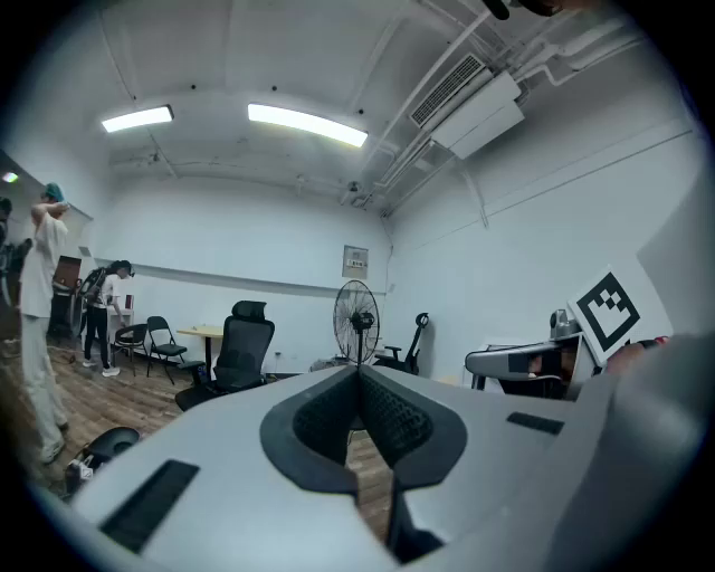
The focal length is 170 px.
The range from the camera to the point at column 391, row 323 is 2.87 meters.
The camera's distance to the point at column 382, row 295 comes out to 3.09 meters.
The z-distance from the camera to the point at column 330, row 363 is 2.41 meters.
